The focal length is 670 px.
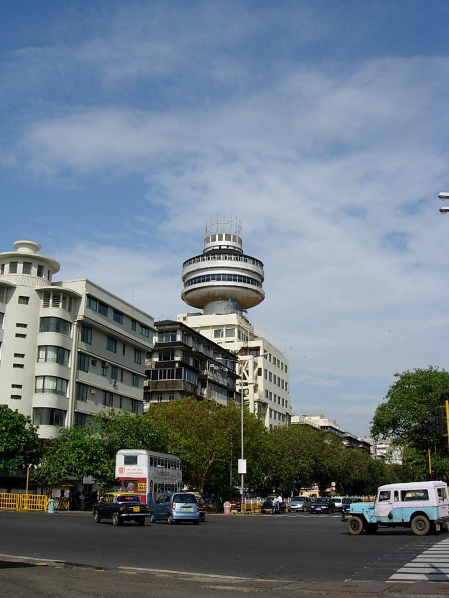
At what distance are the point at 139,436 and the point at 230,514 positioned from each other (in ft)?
35.8

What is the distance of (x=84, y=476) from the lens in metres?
48.2

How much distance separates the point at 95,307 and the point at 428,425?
45.6 metres

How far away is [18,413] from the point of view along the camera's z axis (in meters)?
51.7

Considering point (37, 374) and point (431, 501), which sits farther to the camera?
point (37, 374)

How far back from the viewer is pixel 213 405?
6625 cm

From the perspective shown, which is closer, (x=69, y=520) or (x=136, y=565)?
(x=136, y=565)

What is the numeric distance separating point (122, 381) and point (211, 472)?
1325cm

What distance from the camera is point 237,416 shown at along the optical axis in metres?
65.7

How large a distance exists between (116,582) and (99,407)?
173 feet

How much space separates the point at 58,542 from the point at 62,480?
28.2 meters

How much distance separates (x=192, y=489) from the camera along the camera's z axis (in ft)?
210

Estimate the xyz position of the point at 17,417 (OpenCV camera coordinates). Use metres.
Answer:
(-15.43, 8.86, 50.16)

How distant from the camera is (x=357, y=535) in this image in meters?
26.6

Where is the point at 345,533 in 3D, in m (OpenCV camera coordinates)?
(5.09, 9.84, 28.16)

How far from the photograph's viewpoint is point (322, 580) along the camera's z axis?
13164 millimetres

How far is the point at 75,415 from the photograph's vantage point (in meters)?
60.4

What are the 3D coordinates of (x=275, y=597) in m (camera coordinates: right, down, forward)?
(0.85, 4.97, 11.16)

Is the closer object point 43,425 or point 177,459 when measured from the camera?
point 177,459

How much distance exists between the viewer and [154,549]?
19578 millimetres

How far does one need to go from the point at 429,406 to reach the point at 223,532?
46903 mm

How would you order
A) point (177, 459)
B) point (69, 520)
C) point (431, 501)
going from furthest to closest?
point (177, 459) > point (69, 520) > point (431, 501)

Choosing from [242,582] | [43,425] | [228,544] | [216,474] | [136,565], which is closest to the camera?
[242,582]
